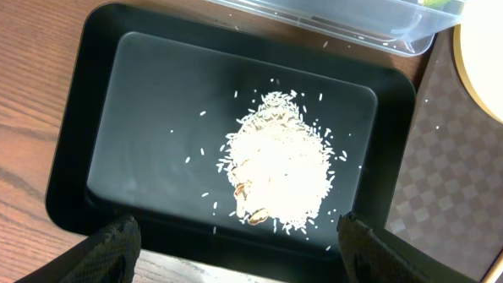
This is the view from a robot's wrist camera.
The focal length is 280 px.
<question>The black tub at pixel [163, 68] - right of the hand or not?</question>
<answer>Nope</answer>
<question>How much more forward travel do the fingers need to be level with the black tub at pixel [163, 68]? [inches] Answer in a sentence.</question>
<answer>Only counting the approach direction, the black tub at pixel [163, 68] is forward of the fingertip plane by 7.1 inches.</answer>
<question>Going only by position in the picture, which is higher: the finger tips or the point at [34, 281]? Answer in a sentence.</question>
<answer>In the picture, the finger tips appear higher than the point at [34, 281].</answer>
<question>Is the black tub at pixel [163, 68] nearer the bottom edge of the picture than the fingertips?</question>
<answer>Nope.</answer>
